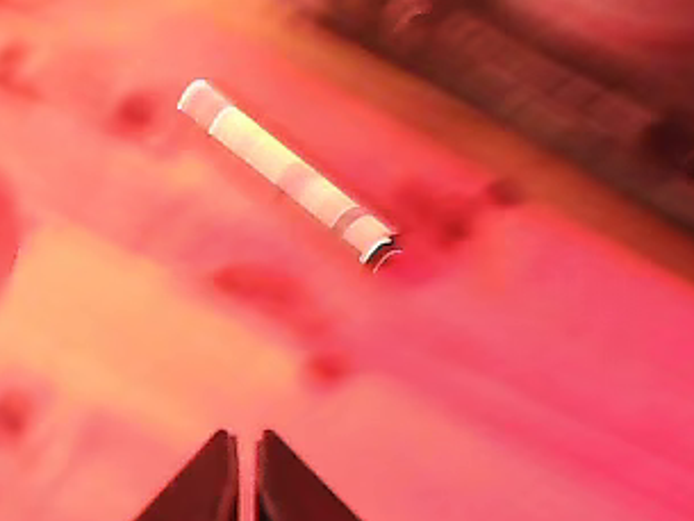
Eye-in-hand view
depth reading for the spot at <522, 174> (inches): 17.1
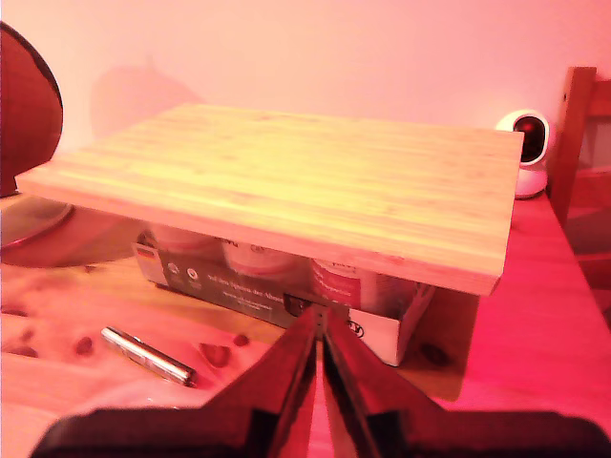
depth reading for the table at <535, 315> (inches): 17.3
